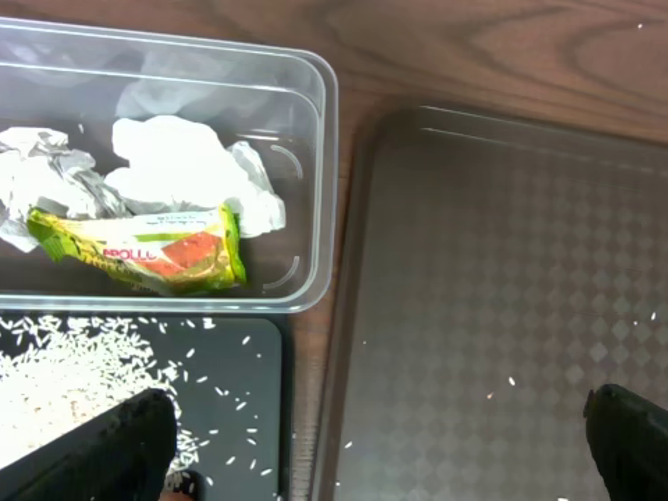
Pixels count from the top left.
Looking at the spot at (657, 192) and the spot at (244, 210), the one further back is the spot at (657, 192).
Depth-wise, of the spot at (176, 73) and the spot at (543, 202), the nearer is the spot at (176, 73).
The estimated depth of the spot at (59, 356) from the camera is 295mm.
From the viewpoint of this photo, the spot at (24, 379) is 292mm away.
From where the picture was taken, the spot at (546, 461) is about 299mm away.
